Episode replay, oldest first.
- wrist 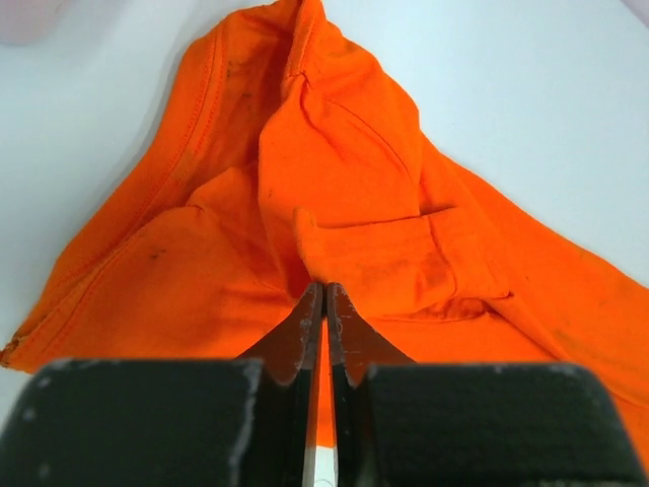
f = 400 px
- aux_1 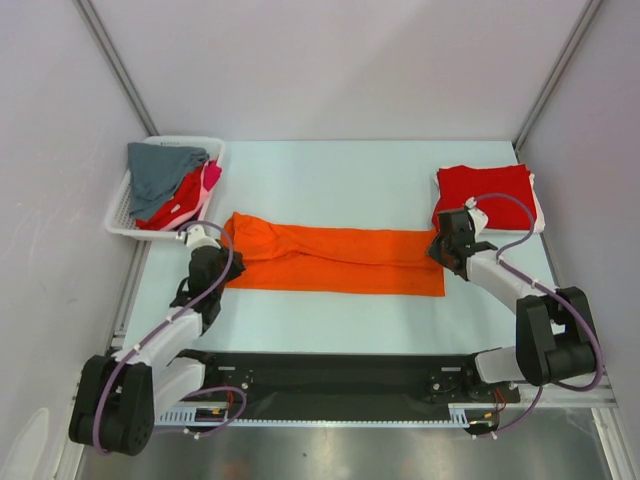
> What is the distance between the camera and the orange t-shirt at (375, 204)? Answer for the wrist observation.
24.5 cm
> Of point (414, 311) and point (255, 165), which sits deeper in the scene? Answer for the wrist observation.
point (414, 311)
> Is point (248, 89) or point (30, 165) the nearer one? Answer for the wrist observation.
point (30, 165)
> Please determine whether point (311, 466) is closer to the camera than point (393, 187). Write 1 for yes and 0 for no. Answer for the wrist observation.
1
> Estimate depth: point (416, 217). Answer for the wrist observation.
25.8 cm
